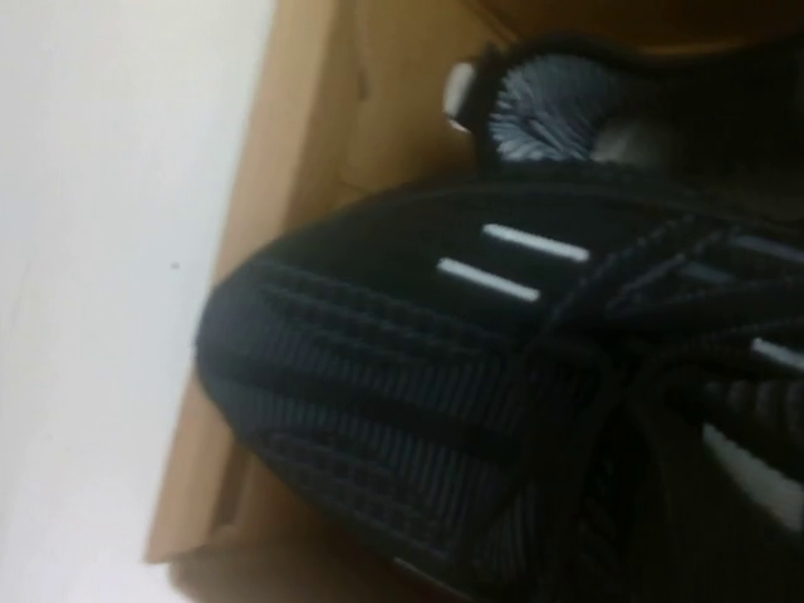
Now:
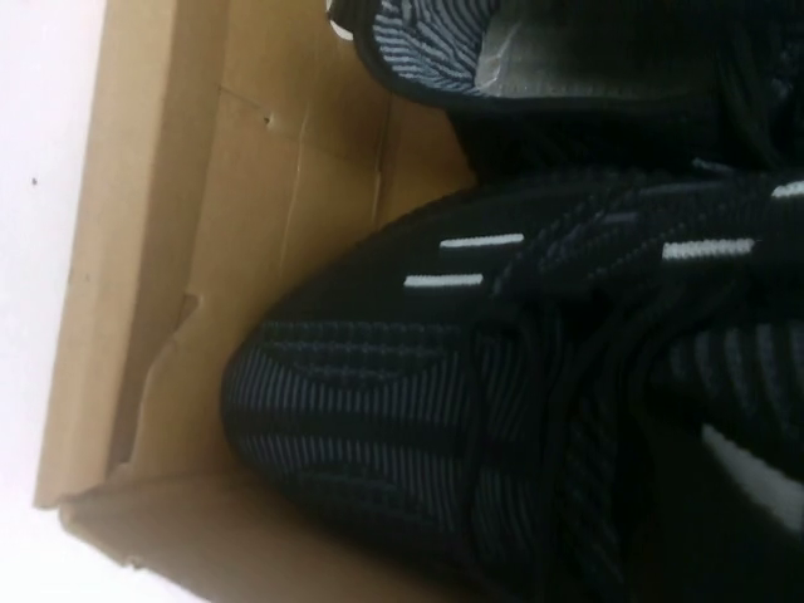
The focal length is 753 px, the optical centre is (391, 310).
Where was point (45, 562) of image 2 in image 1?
out of view
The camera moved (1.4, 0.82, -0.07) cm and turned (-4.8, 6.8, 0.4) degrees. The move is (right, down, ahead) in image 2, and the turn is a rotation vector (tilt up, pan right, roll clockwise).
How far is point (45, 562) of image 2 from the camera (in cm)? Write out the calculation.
Match in image 1: out of view, so can't triangulate
Estimated depth ≈ 41.6 cm
